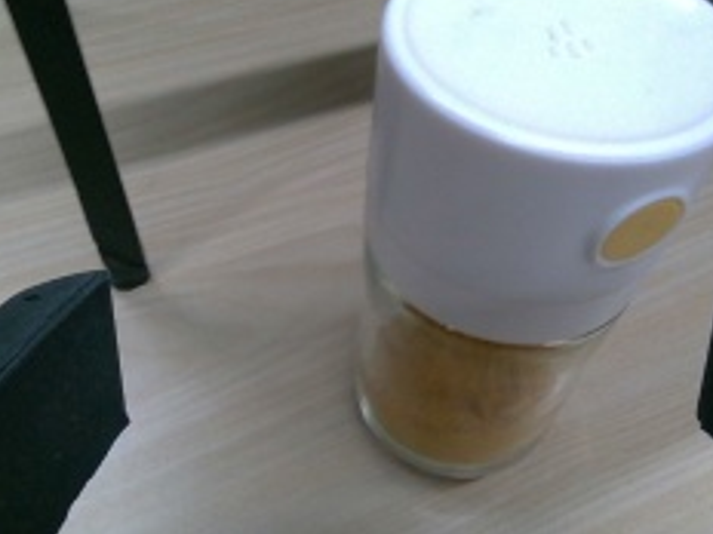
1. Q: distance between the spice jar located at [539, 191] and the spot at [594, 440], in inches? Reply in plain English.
The real-world distance between the spice jar located at [539, 191] and the spot at [594, 440] is approximately 4.7 in.
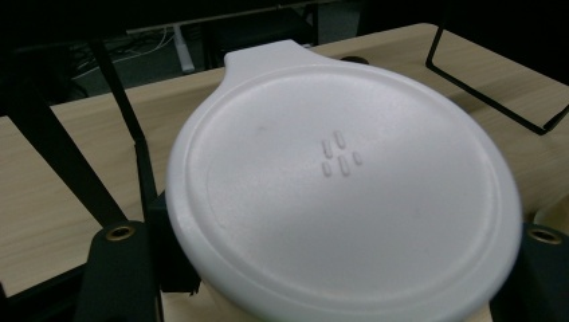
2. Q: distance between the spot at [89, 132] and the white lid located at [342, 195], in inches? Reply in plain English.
The real-world distance between the spot at [89, 132] and the white lid located at [342, 195] is approximately 14.4 in.
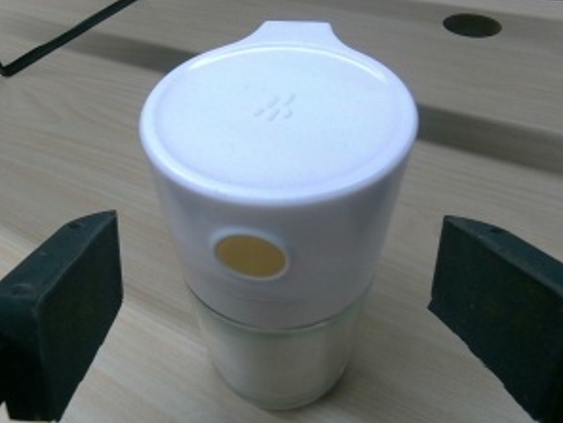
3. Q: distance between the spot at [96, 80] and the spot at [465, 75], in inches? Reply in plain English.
The real-world distance between the spot at [96, 80] and the spot at [465, 75] is approximately 11.3 in.
